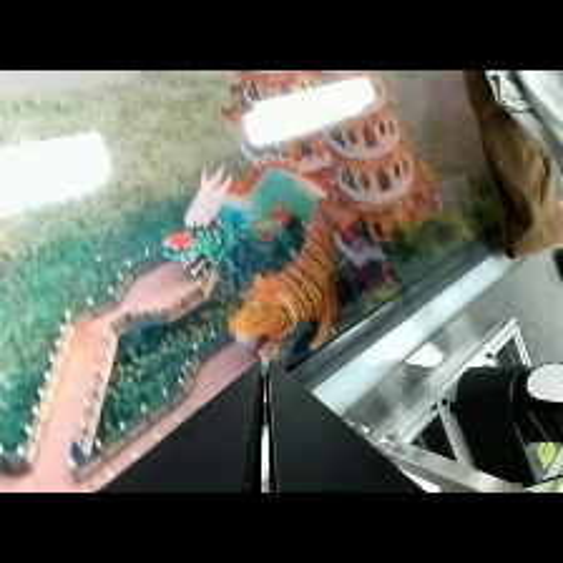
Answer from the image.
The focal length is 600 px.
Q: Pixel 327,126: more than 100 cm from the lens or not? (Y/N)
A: N
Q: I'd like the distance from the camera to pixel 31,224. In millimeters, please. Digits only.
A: 445
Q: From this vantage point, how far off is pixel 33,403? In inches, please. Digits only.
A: 16.9
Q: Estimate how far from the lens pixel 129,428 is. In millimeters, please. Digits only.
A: 476
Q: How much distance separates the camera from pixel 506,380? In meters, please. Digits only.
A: 0.703
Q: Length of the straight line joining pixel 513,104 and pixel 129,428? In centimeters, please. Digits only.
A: 72.3
